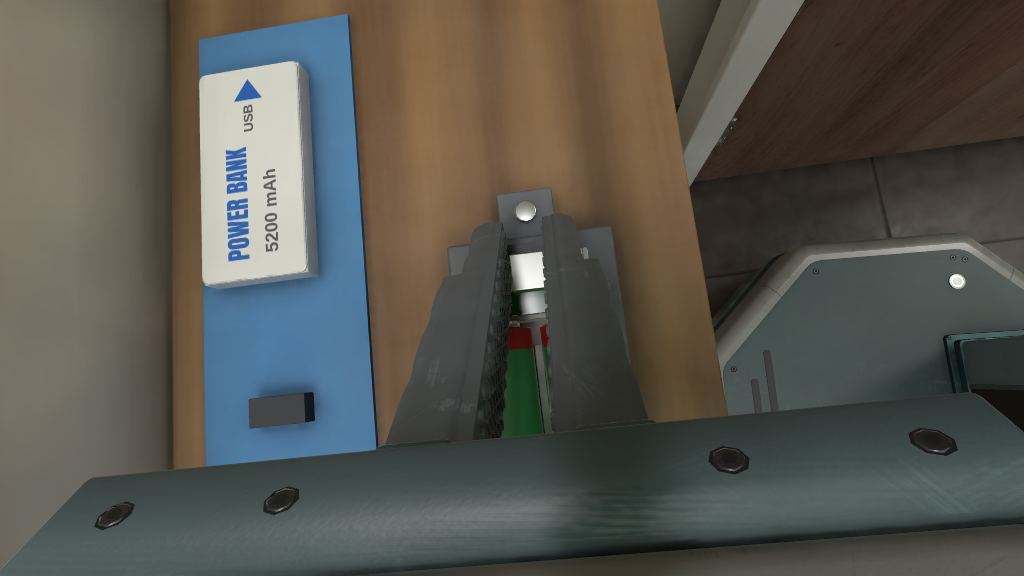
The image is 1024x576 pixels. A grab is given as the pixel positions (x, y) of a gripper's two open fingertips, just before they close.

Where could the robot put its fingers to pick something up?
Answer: [[286, 367], [286, 452]]

